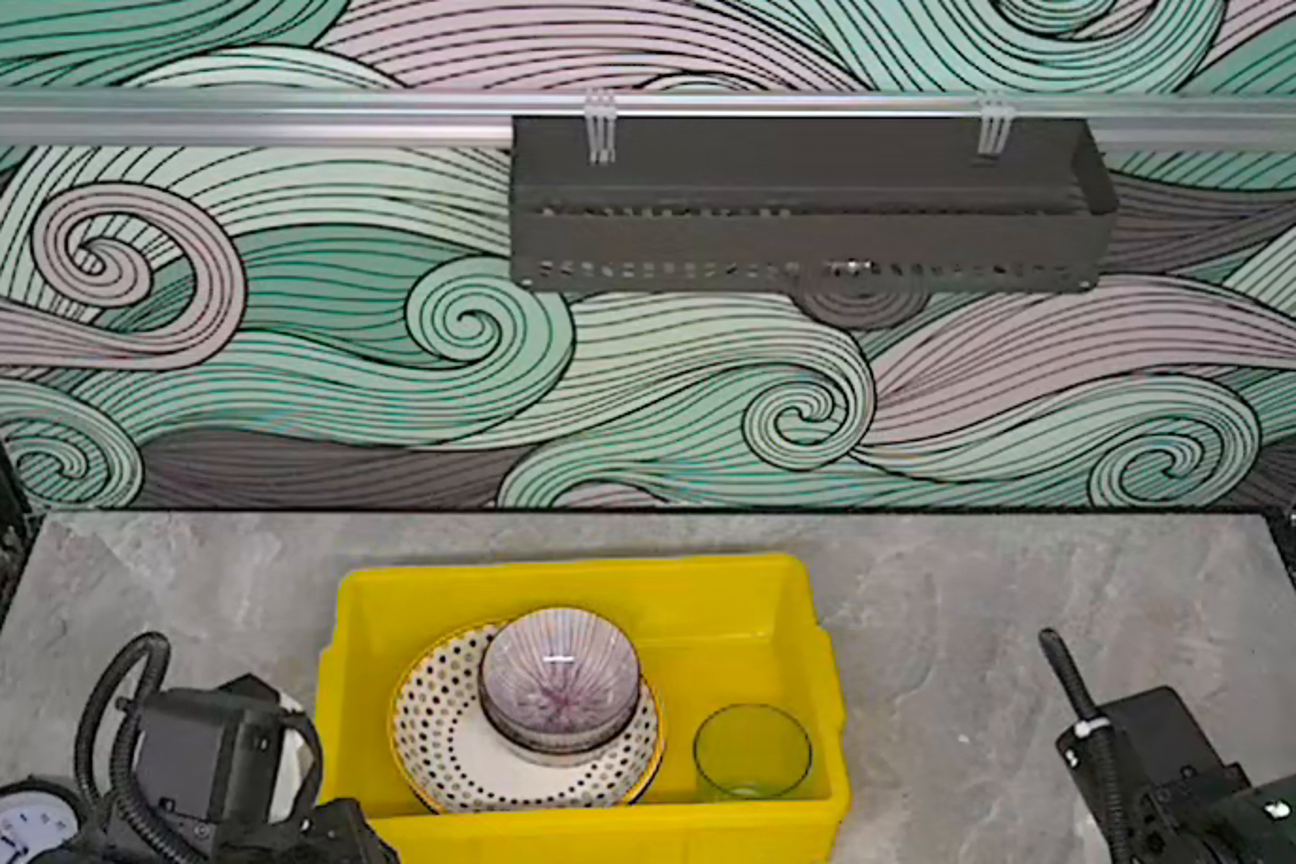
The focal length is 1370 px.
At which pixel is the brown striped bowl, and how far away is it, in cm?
(553, 680), 102.5 cm
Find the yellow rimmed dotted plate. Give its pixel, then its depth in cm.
(446, 749), 102.7 cm
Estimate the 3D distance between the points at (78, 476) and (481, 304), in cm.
42.0
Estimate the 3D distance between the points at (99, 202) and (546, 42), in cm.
36.4
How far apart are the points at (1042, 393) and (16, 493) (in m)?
0.913
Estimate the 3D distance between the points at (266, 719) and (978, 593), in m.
0.738
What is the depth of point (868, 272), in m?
0.926
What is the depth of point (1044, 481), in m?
1.253
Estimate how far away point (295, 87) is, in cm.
96.3
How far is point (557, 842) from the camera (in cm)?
99.1
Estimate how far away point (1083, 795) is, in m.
0.684
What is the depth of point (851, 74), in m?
0.963
